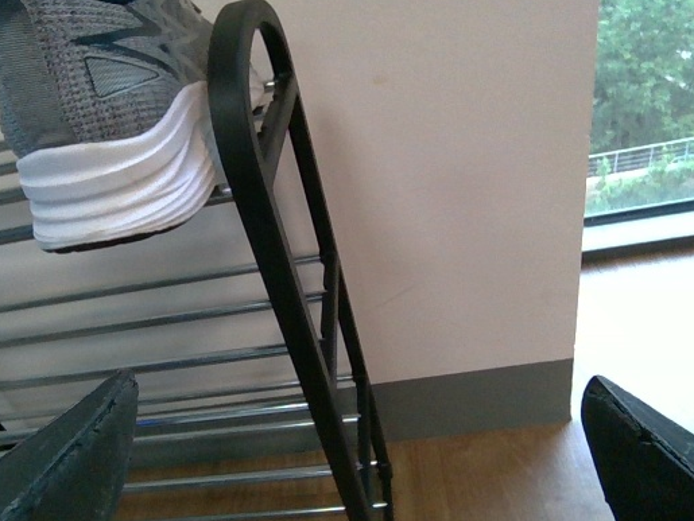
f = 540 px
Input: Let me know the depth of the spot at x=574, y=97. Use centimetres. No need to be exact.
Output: About 49 centimetres
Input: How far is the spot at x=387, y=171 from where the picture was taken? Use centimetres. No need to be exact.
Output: About 52 centimetres
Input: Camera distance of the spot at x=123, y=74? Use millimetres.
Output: About 232 millimetres
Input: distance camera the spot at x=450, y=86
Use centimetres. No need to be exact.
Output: About 48 centimetres
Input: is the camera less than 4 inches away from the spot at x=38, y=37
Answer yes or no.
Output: No
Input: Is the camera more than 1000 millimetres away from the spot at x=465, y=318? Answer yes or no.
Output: No
